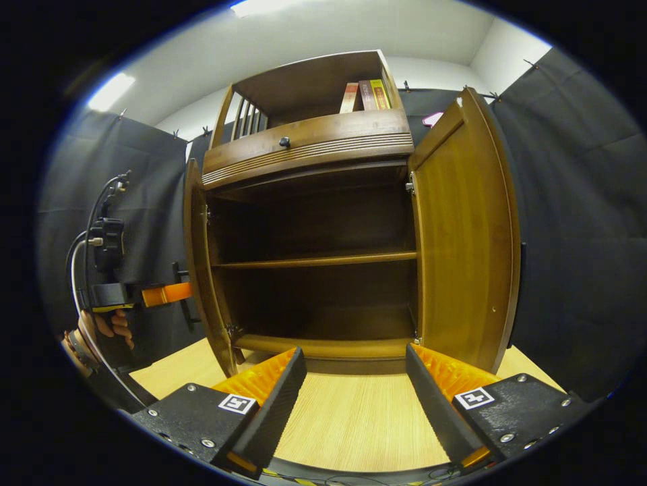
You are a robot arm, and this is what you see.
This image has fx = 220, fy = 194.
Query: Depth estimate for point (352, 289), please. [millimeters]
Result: 926 millimeters
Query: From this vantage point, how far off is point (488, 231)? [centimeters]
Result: 16.5 centimeters
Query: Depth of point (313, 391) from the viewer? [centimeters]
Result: 46.7 centimeters
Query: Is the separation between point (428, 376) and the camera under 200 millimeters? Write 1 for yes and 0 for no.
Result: 1
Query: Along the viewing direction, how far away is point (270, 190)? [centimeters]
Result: 69.7 centimeters
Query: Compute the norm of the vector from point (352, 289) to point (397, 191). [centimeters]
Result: 52.4 centimeters
